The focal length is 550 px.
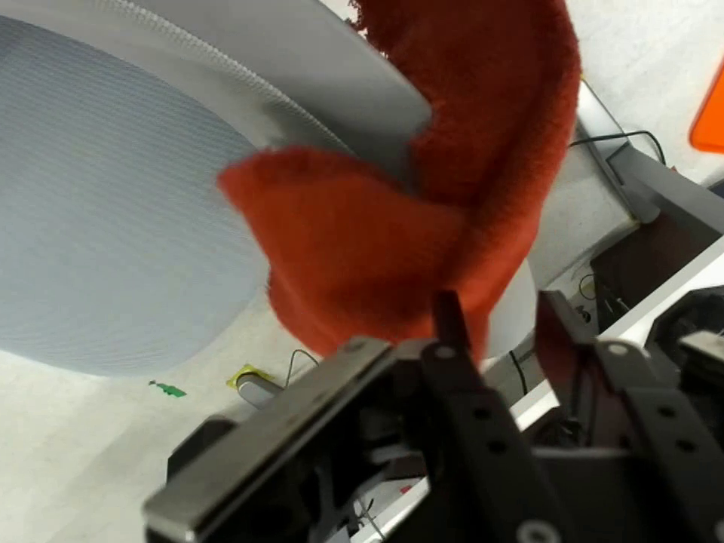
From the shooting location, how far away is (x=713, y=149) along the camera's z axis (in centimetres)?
132.1

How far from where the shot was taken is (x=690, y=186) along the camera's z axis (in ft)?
3.391

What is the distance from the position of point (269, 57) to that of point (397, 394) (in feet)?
0.515

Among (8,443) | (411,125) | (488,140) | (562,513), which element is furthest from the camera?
(8,443)

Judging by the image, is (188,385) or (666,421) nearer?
(666,421)

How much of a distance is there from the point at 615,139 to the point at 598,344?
1.269 m

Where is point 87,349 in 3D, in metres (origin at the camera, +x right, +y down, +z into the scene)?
(-0.370, 0.106, 0.784)

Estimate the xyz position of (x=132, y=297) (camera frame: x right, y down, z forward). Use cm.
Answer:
(-29.8, 3.4, 75.2)

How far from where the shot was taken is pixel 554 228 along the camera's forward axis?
1.403 meters

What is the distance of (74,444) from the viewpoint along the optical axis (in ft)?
4.842

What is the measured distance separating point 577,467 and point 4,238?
74.6 cm

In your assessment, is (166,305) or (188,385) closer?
(166,305)

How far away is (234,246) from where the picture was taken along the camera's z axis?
73.8 centimetres

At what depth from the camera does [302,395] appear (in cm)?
11.1

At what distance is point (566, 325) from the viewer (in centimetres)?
13.6

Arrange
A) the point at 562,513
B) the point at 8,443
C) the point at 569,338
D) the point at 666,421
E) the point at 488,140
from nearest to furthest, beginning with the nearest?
the point at 562,513 < the point at 666,421 < the point at 569,338 < the point at 488,140 < the point at 8,443

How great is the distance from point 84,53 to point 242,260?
290 millimetres

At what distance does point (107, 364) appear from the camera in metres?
0.804

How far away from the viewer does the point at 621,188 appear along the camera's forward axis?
129.9 cm

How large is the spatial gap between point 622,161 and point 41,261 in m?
1.137

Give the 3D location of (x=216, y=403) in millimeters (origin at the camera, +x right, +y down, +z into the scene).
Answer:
(-382, 349, 1506)

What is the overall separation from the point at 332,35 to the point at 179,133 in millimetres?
499

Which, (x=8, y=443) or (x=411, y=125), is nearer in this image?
(x=411, y=125)
